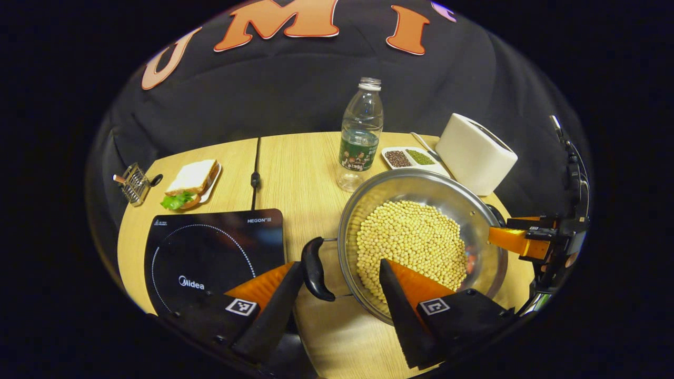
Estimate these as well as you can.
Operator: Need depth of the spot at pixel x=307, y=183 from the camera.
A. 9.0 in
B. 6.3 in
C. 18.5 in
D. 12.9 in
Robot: D.
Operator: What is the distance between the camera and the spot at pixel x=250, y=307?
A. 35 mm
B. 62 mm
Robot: B.
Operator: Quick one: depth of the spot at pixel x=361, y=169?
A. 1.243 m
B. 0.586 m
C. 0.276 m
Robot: C.
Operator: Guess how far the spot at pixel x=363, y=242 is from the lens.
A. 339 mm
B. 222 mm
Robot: B.
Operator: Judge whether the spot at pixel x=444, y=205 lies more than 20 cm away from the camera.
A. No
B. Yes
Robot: B.
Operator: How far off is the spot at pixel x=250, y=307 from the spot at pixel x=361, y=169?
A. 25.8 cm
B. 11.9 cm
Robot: A.
